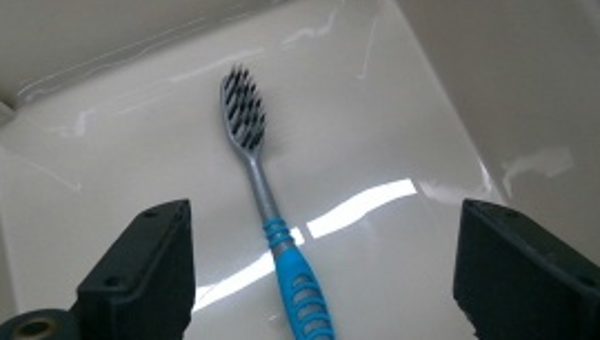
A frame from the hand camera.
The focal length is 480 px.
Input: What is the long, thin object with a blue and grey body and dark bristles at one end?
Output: A toothbrush
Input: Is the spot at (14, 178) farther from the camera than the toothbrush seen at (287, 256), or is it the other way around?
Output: spot at (14, 178)
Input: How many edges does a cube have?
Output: A cube has twelve edges.
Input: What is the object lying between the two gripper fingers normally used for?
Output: It is normally used for cleaning teeth.
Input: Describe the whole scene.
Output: A blue and grey toothbrush lies on the bottom of a pale, glossy container with bright reflections on its surface. Two dark gripper fingers reach in from the lower left and lower right, on either side of the brush.
